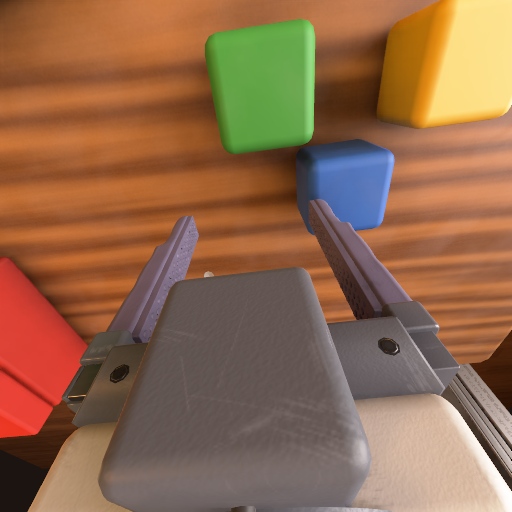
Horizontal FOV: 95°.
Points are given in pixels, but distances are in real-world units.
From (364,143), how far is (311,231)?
0.077 m

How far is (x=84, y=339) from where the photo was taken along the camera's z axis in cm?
34.4

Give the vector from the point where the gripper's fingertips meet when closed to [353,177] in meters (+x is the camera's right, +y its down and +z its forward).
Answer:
(0.070, -0.027, -0.008)

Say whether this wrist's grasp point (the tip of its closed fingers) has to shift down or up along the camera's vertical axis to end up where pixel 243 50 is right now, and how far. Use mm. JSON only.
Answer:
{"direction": "up", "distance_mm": 79}

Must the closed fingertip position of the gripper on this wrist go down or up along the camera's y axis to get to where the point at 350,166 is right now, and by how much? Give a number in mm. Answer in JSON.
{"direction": "up", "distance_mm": 33}

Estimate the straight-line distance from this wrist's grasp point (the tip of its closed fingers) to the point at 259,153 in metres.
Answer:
0.074

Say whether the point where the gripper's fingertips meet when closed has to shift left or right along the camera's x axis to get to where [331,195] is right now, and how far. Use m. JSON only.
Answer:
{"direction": "right", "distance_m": 0.057}

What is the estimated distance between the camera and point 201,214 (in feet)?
0.773

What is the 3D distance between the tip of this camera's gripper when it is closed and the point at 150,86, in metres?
0.127

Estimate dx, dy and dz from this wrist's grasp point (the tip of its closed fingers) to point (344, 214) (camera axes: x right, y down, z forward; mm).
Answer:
(70, -4, 8)

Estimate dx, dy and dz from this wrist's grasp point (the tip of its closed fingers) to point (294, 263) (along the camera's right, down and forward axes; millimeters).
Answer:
(49, 36, 108)

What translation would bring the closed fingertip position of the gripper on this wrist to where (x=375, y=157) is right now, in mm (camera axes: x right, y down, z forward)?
(82, -38, -13)

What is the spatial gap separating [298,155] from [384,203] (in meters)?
0.077

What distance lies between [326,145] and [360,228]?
0.073m

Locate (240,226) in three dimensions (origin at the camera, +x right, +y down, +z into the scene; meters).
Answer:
(-0.016, -0.031, 0.244)

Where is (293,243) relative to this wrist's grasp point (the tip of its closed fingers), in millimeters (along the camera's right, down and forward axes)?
(45, 13, 92)

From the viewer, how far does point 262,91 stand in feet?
0.426

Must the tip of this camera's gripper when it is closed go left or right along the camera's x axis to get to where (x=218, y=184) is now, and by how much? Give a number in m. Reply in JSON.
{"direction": "left", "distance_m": 0.032}

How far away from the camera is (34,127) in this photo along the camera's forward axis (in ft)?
0.617

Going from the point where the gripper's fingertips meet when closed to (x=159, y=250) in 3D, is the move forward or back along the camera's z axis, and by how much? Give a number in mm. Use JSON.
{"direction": "back", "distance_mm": 39}
